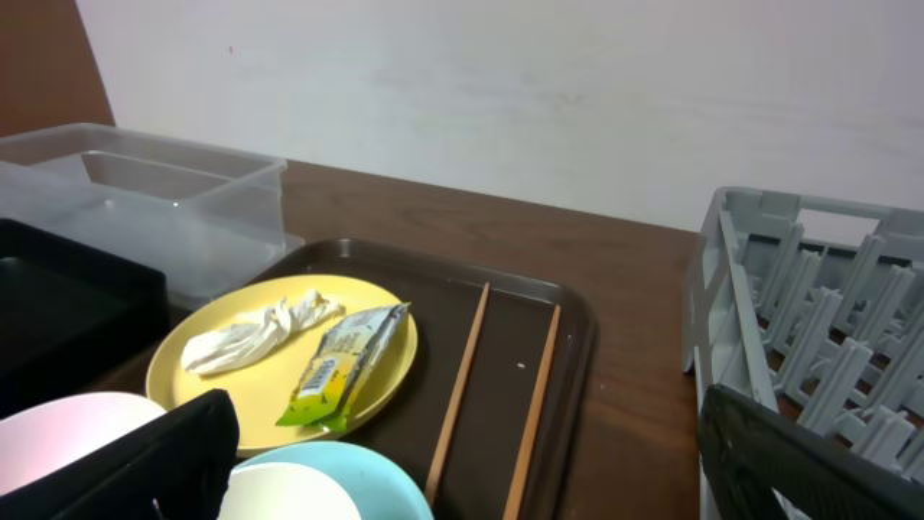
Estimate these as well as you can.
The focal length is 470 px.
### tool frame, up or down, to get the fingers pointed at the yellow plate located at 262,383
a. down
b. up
a

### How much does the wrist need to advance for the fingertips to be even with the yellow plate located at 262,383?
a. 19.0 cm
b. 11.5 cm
a

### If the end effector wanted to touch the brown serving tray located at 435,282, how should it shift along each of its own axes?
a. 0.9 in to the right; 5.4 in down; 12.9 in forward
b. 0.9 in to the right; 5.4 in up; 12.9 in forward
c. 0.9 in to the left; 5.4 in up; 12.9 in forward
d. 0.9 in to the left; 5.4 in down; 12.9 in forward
d

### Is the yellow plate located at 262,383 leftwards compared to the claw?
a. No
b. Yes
b

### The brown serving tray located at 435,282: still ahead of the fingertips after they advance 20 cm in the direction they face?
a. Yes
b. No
a

